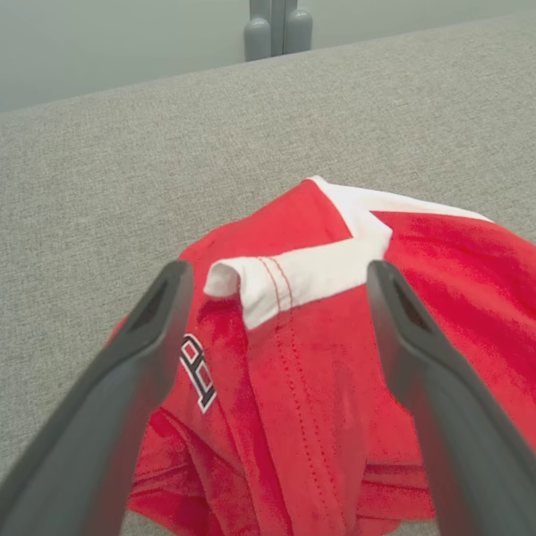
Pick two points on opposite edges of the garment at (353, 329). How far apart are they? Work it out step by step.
True size: about 15.4 cm
Edge pixels: (300, 184), (422, 518)
Size in the image = sqrt((422 - 300)^2 + (518 - 184)^2) = 356 px
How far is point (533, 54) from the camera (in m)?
0.38
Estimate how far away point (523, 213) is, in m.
0.28
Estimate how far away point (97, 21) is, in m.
0.56
